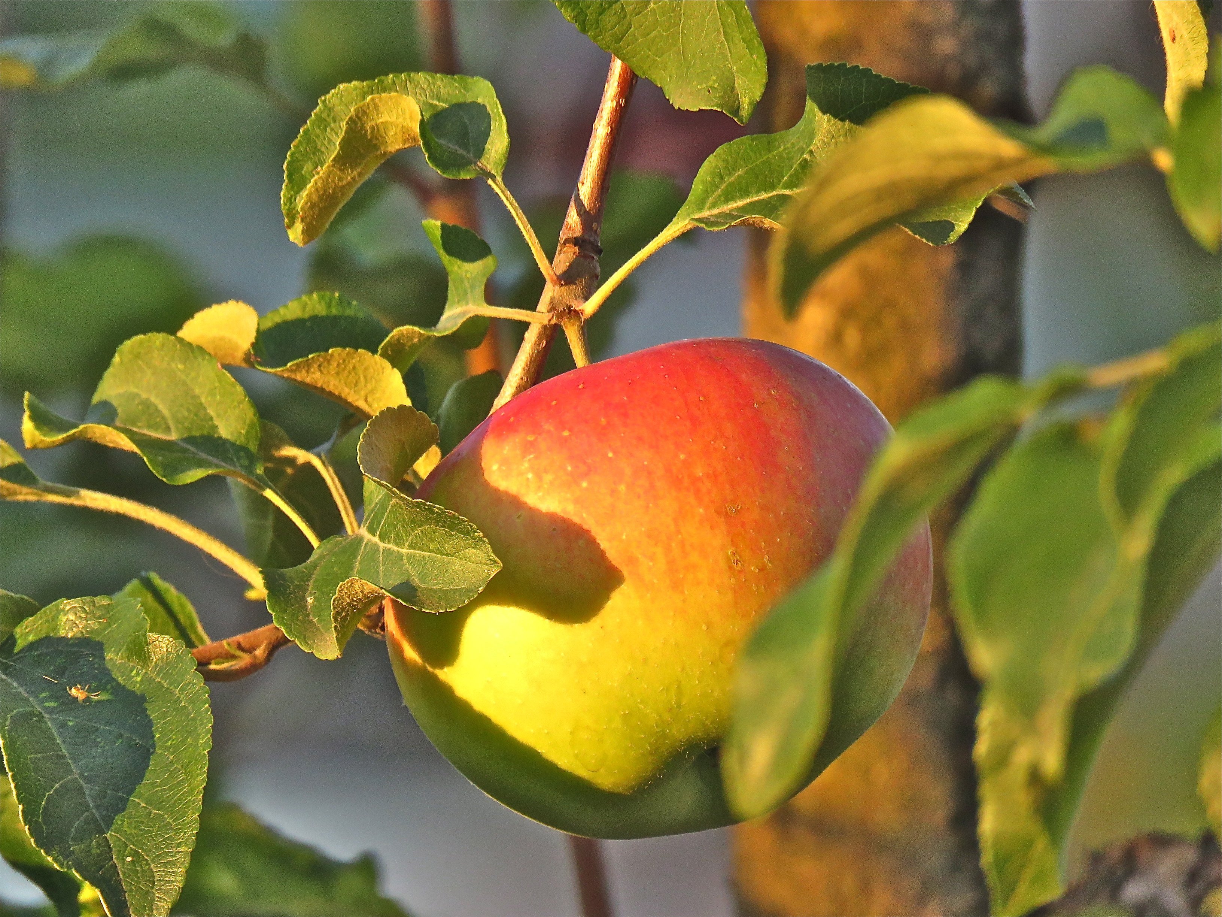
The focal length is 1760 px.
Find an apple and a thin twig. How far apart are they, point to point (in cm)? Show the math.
Apple: at (644, 581), depth ≈ 24.6 cm
Thin twig: at (575, 232), depth ≈ 28.5 cm
Offset in the image plane ≈ 5.5 cm
Depth offset = 28.5 - 24.6 = 3.9 cm
Distance = sqrt(offset in the image plane^2 + depth offset^2) = sqrt(5.5^2 + 3.9^2) = 6.7 cm
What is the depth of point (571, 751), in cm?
25.3
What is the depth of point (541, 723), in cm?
25.1
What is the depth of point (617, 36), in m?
0.262
